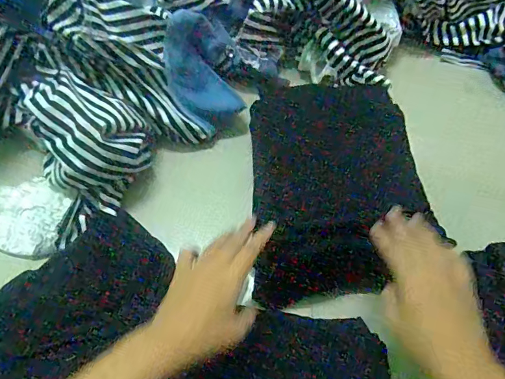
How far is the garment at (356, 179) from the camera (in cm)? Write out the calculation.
Edge pixels: (348, 87), (348, 294)
True size ~ 25.2 cm
Apparent size = 294 - 87 = 207 px
Focal length ~ 410 px
Depth = focal length * true size / apparent size = 410 * 25.2 / 207 = 49.9 cm
